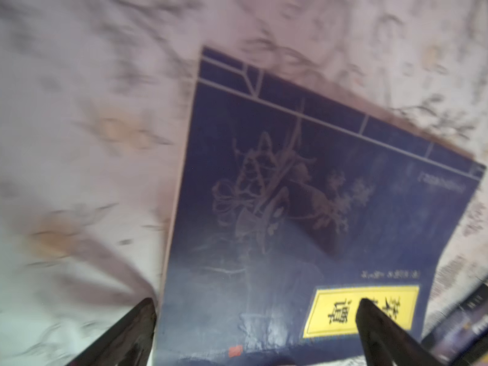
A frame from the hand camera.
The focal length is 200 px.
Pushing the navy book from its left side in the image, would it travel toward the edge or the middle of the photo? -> The edge
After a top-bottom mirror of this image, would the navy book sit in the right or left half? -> Right
